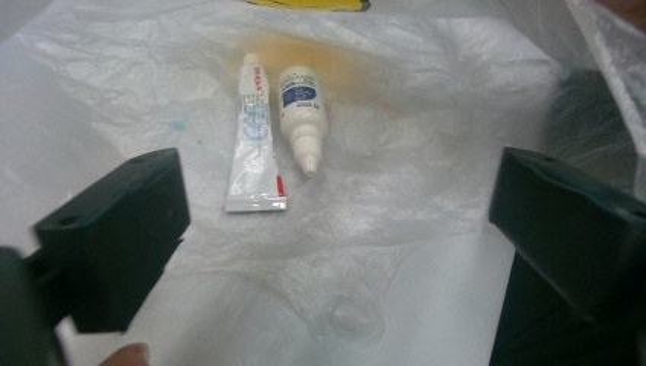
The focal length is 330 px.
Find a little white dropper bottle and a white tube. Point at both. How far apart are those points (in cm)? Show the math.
Little white dropper bottle: at (302, 115), depth ~ 20.4 cm
White tube: at (253, 145), depth ~ 20.8 cm
Gap in the image plane ~ 3.6 cm
Depth gap = 20.8 - 20.4 = 0.4 cm
Total distance = sqrt(gap in the image plane**2 + depth gap**2) = sqrt(3.6**2 + 0.4**2) = 3.6 cm
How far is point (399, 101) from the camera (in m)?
0.259
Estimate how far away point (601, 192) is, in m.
0.067
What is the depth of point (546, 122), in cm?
24.3
